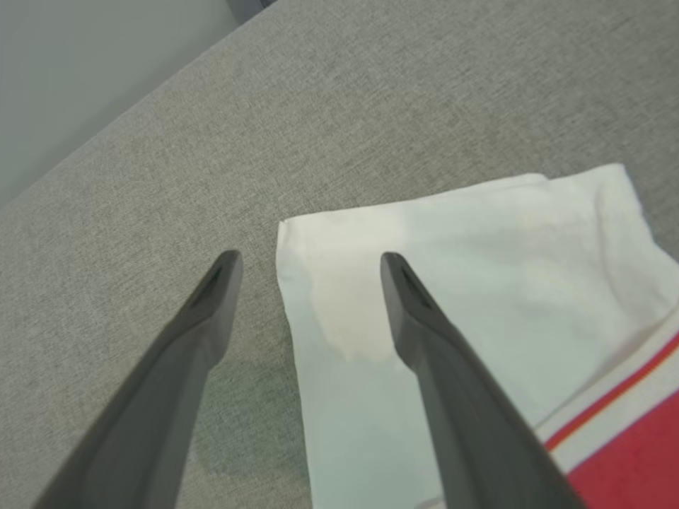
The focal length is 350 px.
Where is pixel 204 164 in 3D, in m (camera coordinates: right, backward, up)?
(-0.067, -0.163, 0.045)

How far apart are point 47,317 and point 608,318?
24.4 cm

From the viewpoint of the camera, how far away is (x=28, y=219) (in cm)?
18.2

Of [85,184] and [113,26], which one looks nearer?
[85,184]

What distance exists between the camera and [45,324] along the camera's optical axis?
16.2 centimetres

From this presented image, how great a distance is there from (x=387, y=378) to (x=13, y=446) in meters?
0.190

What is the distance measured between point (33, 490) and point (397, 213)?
0.217 metres

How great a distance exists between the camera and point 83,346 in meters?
0.156

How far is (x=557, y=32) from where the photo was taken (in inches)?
5.85

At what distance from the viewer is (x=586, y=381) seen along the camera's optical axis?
0.124 meters

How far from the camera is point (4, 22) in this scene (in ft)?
0.975

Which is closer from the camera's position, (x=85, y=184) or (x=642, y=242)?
(x=642, y=242)

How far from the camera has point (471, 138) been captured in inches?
5.72

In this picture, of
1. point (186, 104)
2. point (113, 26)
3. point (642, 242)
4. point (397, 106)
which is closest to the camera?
point (642, 242)

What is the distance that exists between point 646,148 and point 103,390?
247 millimetres

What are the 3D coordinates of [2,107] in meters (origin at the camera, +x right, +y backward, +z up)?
(-0.419, -0.369, 0.184)

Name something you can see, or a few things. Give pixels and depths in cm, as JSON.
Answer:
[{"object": "white sleeve", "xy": [484, 233], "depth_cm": 13.8}]

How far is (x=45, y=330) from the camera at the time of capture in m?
0.161
